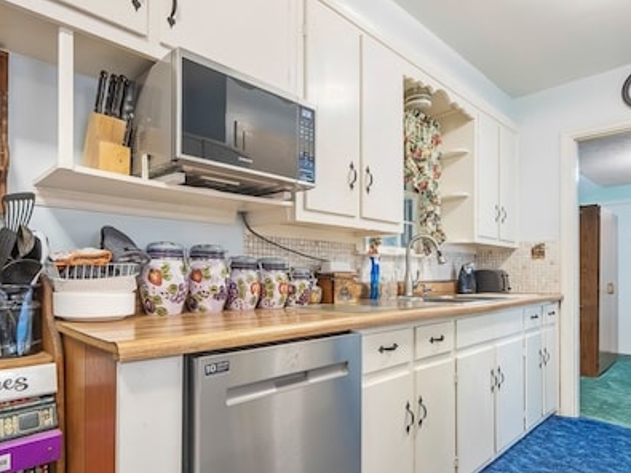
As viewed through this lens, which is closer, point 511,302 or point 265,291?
point 265,291

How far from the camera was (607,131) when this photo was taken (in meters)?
3.27

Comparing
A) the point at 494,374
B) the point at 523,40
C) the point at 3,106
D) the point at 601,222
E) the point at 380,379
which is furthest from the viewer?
the point at 601,222

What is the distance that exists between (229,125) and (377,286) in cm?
140

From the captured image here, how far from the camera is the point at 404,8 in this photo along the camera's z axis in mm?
2599

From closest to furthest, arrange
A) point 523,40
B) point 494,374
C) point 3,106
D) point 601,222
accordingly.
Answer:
point 3,106, point 494,374, point 523,40, point 601,222

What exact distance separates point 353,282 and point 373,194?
44cm

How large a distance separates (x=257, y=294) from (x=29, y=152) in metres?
0.90

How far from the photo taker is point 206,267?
1.47 meters

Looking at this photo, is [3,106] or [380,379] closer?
[3,106]

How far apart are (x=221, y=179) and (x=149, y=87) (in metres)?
0.36

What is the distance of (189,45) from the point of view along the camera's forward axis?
4.53 ft

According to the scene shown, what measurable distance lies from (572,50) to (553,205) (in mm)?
1042

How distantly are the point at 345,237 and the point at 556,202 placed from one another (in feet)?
6.47

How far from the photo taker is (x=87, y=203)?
1.34 meters

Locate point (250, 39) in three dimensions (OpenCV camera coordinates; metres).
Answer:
(-0.24, -0.70, 1.57)

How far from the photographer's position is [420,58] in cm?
250

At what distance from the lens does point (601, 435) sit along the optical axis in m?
2.72

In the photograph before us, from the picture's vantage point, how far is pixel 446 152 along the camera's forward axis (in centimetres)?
315

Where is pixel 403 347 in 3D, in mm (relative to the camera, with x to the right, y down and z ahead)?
(324, 425, 1595)

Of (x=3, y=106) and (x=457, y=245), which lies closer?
(x=3, y=106)

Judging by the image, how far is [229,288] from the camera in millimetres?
1566

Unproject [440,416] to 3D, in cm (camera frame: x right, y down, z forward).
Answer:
(52, 77, 177)
